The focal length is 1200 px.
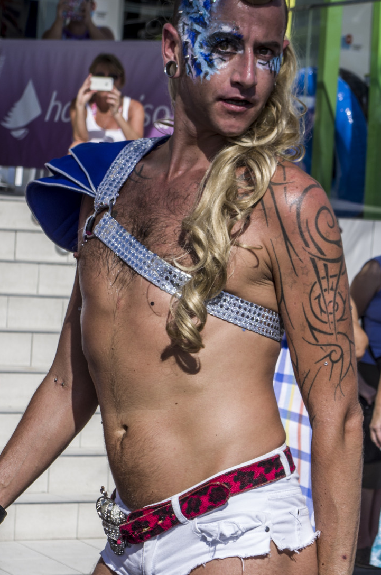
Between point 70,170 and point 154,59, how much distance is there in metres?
8.78

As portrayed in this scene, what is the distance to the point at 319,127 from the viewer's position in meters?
10.6

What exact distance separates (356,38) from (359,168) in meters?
1.12

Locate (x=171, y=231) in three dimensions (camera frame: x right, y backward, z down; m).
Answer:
(-0.04, -2.44, -0.11)

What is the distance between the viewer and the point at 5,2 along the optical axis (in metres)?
16.4

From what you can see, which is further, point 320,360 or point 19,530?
point 19,530

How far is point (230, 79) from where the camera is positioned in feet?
8.03

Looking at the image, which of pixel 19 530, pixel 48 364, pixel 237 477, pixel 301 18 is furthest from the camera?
pixel 301 18

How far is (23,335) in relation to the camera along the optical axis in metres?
8.73

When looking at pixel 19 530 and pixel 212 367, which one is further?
pixel 19 530

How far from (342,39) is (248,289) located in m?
8.41

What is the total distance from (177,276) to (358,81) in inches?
318

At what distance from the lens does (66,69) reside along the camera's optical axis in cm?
1140

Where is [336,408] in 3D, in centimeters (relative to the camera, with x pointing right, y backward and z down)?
(29, -239, 24)

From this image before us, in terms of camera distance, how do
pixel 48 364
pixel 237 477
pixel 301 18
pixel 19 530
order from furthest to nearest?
pixel 301 18
pixel 48 364
pixel 19 530
pixel 237 477

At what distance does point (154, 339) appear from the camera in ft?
7.86

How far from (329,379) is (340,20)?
8561 mm

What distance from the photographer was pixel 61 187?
9.00ft

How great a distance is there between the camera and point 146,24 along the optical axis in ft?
56.1

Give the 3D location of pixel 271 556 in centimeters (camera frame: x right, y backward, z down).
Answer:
(16, -230, 52)

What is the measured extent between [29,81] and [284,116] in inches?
363

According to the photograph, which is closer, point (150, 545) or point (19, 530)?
point (150, 545)

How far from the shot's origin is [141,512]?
2.41 m
